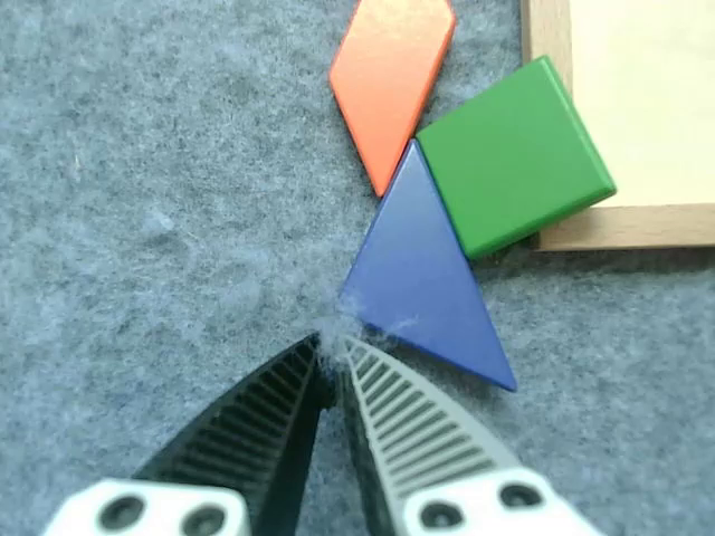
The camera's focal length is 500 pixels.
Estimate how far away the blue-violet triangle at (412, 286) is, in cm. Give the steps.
Real size ≈ 3.1 cm
Edge pixels: (349, 313), (467, 263)
Size in pixels = sqrt((467 - 349)^2 + (313 - 263)^2) = 128 px
Distance from the camera = focal length * real size / size in pixels = 500 * 3.1 / 128 = 12.1 cm
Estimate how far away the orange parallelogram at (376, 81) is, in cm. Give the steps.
Real size ≈ 2.6 cm
Edge pixels: (332, 63), (426, 103)
Size in pixels = sqrt((426 - 332)^2 + (103 - 63)^2) = 102 px
Distance from the camera = focal length * real size / size in pixels = 500 * 2.6 / 102 = 12.7 cm
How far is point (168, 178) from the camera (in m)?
0.138
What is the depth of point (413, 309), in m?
0.120
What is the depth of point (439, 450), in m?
0.085
